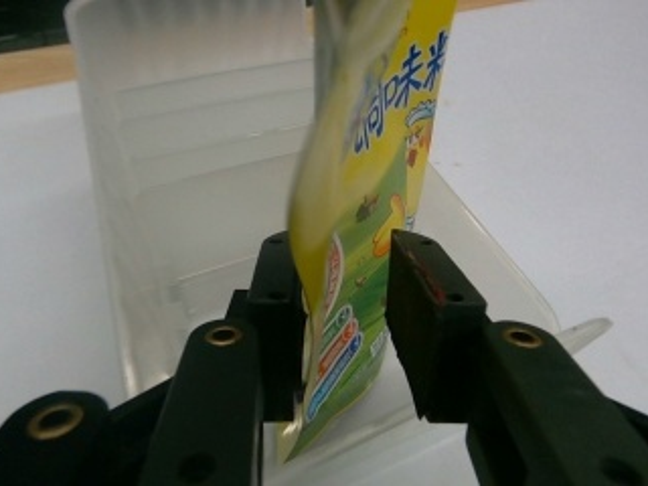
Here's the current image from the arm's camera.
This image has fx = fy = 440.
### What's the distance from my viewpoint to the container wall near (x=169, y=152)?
224 millimeters

